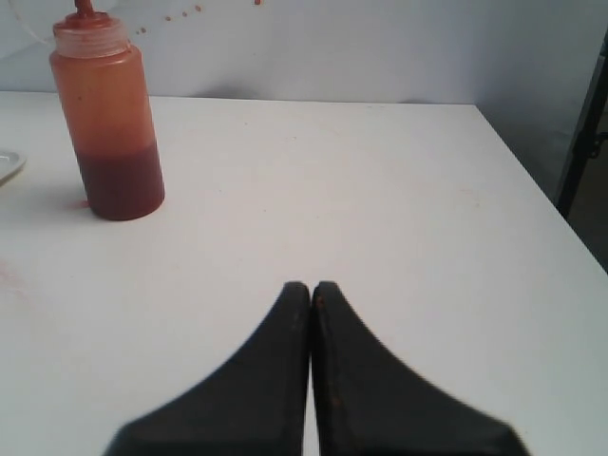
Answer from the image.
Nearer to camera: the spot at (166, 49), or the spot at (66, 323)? the spot at (66, 323)
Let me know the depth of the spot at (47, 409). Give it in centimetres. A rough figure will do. 28 cm
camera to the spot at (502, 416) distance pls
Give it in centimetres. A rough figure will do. 29 cm
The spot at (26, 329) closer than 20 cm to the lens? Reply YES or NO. NO
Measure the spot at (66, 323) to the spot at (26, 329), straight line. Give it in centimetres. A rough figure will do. 3 cm
